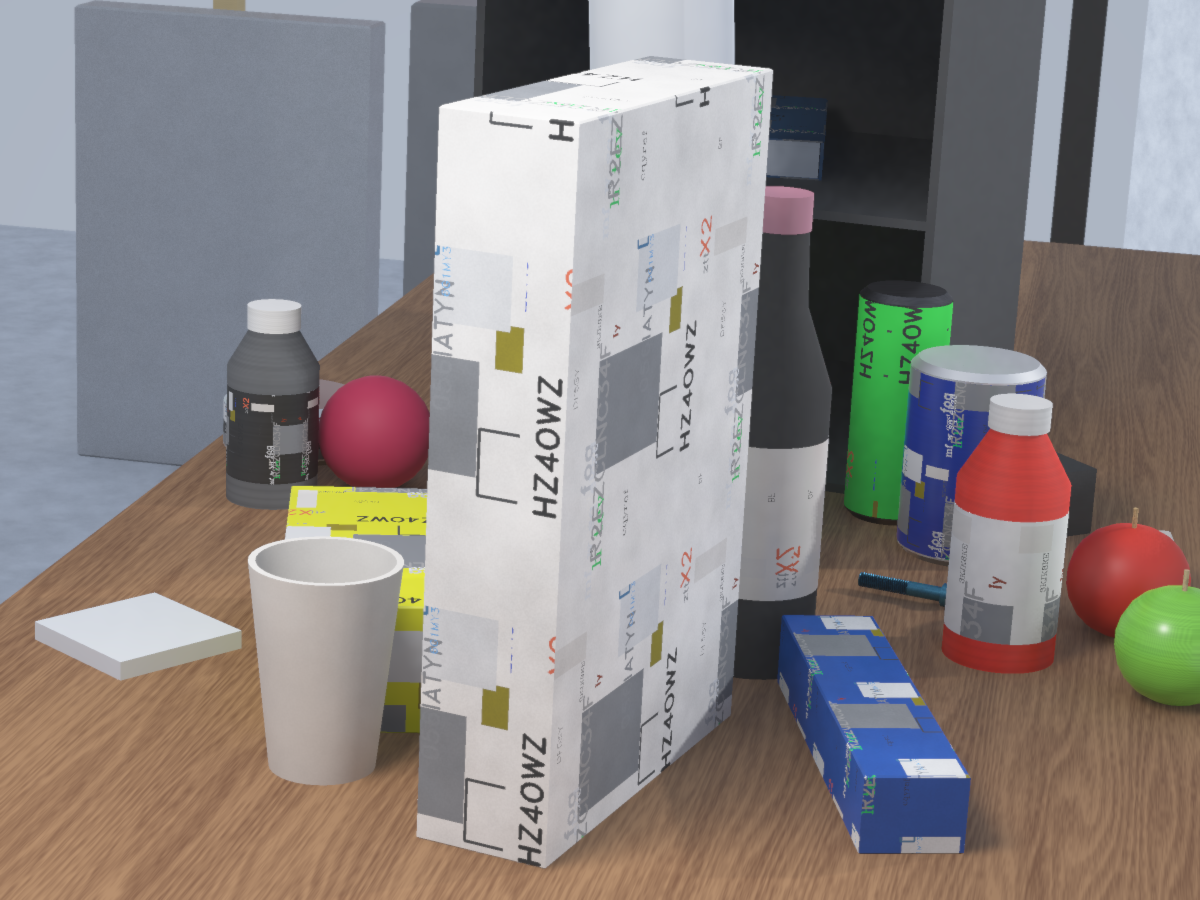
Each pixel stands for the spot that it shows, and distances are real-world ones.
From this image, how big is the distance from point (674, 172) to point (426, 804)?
0.27 meters

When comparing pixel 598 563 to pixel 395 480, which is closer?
pixel 598 563

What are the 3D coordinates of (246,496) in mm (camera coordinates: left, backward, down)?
(199, -1491, 26)

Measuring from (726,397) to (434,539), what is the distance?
0.572ft

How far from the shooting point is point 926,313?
1.48 m

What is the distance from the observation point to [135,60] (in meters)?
4.26

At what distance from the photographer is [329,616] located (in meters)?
1.09

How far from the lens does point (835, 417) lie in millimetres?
1724

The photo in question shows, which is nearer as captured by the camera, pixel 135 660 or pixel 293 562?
pixel 293 562

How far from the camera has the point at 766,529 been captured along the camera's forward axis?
124.6 centimetres

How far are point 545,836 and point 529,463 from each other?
0.15m

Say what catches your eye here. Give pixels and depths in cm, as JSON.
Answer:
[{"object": "box", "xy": [585, 442], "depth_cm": 102.0}, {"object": "bottle", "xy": [1008, 544], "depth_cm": 127.4}]

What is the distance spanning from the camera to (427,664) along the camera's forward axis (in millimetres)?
1052

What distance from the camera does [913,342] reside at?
148.5cm

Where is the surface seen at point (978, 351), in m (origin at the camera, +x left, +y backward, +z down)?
(-0.210, -1.468, -0.055)

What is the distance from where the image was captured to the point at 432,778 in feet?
3.49

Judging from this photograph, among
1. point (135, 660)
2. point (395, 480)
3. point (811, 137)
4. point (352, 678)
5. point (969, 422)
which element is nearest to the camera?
point (352, 678)

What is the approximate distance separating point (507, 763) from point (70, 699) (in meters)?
0.26
